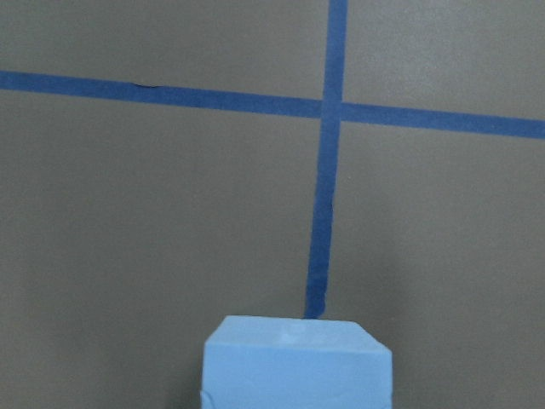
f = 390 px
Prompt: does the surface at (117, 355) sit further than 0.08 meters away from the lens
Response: Yes.

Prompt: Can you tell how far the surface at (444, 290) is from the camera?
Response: Looks like 0.186 meters.

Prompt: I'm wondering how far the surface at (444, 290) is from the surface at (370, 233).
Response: My estimate is 0.043 meters.

